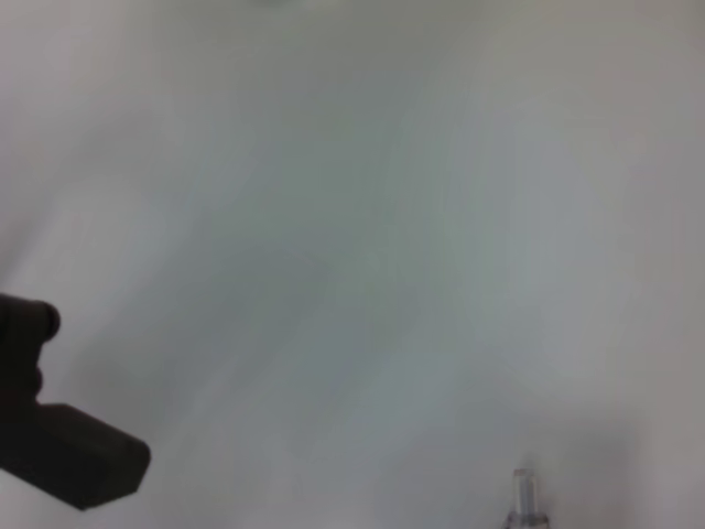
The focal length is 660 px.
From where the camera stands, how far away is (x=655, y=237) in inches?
7.64

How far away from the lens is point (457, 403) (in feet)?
0.647

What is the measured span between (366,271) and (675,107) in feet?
0.342

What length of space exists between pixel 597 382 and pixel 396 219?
3.02 inches

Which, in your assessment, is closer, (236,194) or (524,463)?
(524,463)

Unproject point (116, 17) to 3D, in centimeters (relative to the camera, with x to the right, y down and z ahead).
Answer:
(-9.1, -9.3, 25.1)

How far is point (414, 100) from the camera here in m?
0.218

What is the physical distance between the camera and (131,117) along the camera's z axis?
0.794 ft

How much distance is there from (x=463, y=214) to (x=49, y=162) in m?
0.153

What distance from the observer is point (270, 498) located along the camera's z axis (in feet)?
0.670

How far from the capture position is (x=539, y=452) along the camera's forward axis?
0.190 metres

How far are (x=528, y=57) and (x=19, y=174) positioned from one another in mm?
185

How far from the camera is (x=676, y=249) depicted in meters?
0.192

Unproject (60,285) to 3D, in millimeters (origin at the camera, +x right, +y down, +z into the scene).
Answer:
(-105, 7, 235)

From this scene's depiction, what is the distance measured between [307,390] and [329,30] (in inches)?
4.81

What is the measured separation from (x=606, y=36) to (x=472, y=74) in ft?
0.137

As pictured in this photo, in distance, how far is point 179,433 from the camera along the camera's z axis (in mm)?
215

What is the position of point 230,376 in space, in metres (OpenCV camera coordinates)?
(-0.041, 0.035, 0.215)

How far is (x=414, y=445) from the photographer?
0.648 feet
